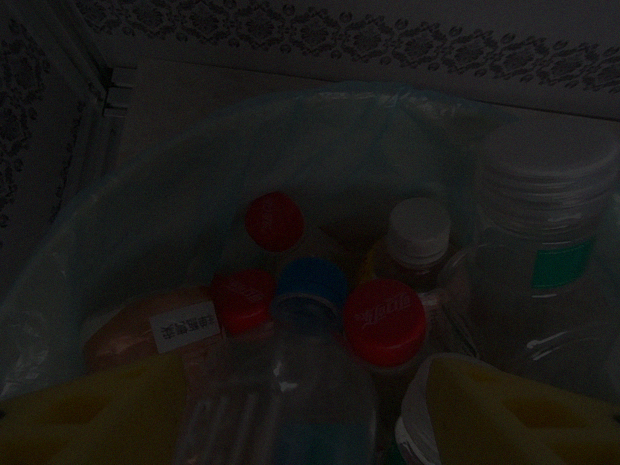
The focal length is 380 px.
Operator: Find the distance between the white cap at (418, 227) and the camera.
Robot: approx. 0.185 m
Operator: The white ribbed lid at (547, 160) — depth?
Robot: approx. 0.118 m
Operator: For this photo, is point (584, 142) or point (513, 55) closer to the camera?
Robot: point (584, 142)
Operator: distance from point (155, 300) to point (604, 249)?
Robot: approx. 0.177 m
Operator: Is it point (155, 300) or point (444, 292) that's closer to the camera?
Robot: point (155, 300)
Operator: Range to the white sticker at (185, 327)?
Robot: approx. 0.140 m
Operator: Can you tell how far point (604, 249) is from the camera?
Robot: approx. 0.152 m
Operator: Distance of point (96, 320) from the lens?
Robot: approx. 0.137 m
